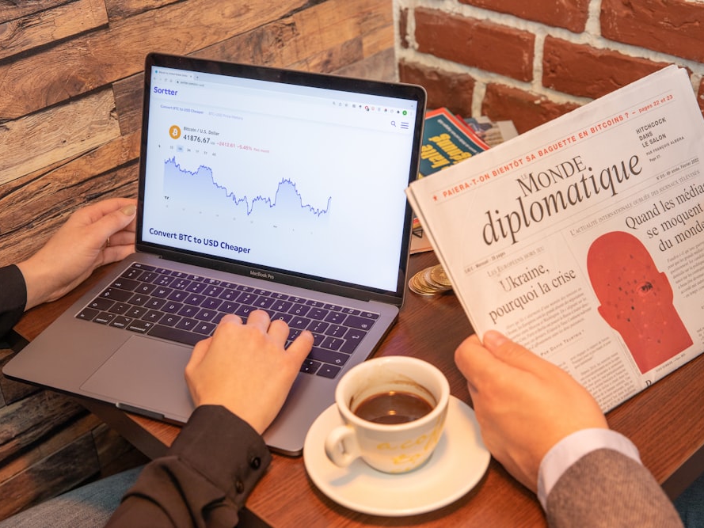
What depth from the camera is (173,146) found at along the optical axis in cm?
97

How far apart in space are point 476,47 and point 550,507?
915mm

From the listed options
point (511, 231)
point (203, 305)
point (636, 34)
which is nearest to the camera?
point (511, 231)

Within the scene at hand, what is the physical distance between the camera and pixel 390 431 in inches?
24.1

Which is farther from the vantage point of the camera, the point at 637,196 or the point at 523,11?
the point at 523,11

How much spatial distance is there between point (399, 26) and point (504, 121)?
303 millimetres

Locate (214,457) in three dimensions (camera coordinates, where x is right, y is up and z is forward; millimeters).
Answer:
(-126, -177, 668)

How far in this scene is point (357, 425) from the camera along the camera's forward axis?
622mm

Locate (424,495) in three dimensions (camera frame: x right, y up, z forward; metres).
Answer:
(0.06, -0.20, 0.64)

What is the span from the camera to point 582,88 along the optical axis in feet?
3.89

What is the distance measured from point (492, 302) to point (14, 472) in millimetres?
847

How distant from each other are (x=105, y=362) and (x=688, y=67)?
0.90m

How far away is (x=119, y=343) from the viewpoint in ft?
2.88

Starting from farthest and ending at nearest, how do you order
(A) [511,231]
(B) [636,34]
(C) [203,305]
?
(B) [636,34] → (C) [203,305] → (A) [511,231]

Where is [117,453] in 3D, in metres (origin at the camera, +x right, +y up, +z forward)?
(-0.41, -0.33, 1.28)

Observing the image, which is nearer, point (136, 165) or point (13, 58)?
point (13, 58)

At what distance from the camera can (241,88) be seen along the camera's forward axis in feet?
3.04

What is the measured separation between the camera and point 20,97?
0.97 meters

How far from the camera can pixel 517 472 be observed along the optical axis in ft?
2.11

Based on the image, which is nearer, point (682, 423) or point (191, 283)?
point (682, 423)

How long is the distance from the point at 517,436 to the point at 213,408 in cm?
29

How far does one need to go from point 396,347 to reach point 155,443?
0.94 feet

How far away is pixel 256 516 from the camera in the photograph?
660mm
